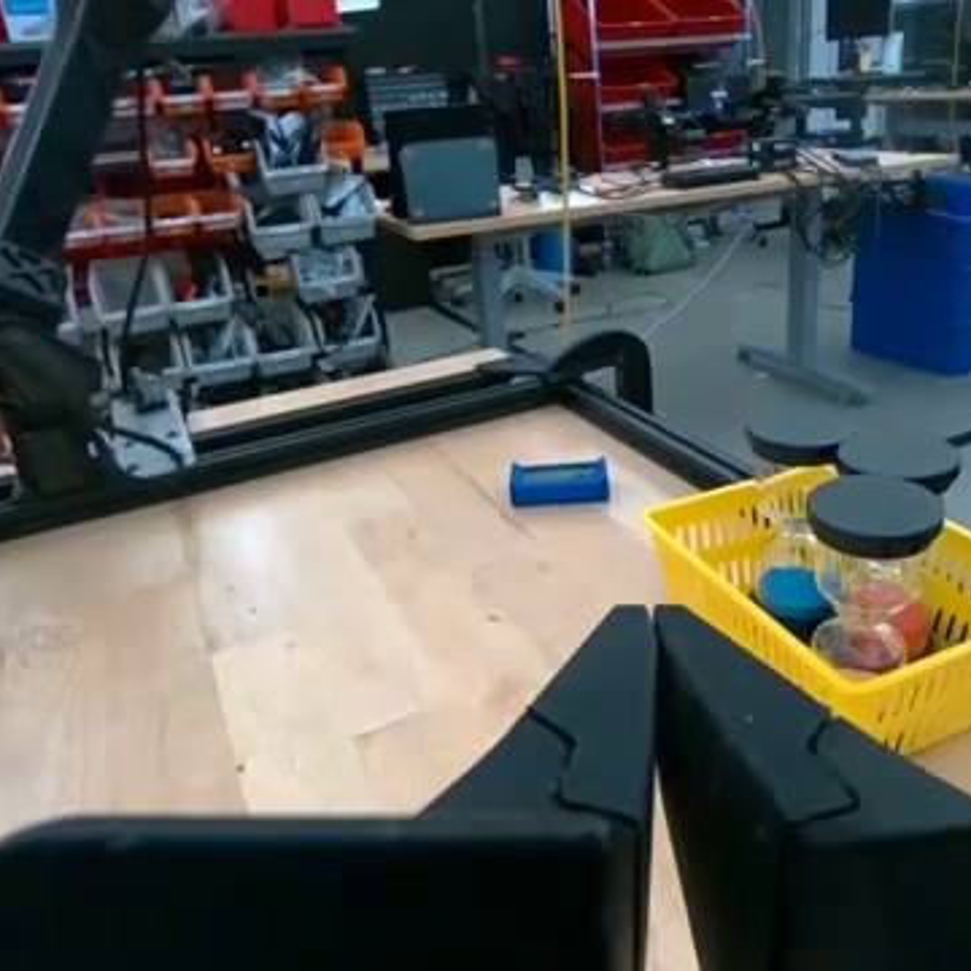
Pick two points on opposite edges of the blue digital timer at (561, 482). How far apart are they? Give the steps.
Real size ~ 6.2 cm
Edges: (509, 487), (609, 478)
Size in pixels = sqrt((609 - 509)**2 + (487 - 478)**2) = 100 px
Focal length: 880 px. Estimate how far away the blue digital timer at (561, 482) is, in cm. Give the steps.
Distance = focal length * real size / size in pixels = 880 * 6.2 / 100 = 54.6 cm
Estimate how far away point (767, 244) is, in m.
4.831
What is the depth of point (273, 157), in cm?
195.5
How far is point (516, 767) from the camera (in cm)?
6.5
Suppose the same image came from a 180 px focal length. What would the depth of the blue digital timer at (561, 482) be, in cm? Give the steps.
Distance = focal length * real size / size in pixels = 180 * 6.2 / 100 = 11.2 cm
